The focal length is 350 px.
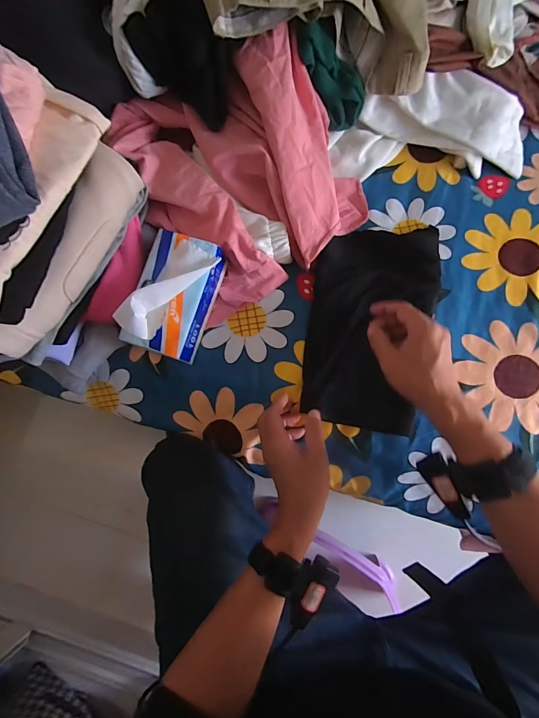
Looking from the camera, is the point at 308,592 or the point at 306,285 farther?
the point at 306,285

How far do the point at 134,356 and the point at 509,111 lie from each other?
0.669 m

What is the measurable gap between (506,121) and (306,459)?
0.586 m

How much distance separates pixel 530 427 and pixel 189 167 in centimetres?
59.4

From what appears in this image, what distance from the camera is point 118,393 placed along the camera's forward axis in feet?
1.714

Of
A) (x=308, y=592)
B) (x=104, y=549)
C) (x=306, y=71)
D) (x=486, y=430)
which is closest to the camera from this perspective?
(x=486, y=430)

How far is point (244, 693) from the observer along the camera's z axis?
328mm

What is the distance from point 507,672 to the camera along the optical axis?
1.351ft

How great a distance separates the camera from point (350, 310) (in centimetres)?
48.8

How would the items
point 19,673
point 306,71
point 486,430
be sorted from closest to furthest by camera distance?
point 486,430 → point 306,71 → point 19,673

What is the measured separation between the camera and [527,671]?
408 mm

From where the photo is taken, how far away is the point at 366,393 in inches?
18.81

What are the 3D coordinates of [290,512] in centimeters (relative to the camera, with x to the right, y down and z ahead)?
(2.3, 17.2, 38.8)

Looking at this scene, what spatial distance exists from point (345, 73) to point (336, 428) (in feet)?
1.649

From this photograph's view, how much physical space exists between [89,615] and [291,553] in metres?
0.920

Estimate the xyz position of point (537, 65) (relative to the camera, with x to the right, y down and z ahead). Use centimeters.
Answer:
(44.9, -49.1, 57.9)

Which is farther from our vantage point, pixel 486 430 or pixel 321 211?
pixel 321 211

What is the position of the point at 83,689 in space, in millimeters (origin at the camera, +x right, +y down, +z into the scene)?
(-445, 791, 828)

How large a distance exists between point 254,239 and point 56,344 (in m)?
0.290

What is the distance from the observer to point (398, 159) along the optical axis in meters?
0.561

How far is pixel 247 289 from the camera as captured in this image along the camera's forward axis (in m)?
0.502

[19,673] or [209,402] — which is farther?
[19,673]

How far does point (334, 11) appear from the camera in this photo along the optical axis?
0.451 metres
